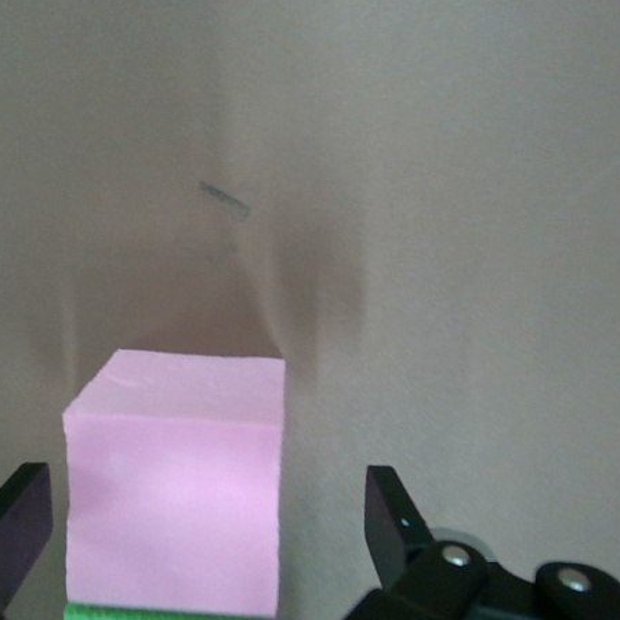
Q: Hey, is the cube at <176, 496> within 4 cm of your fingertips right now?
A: yes
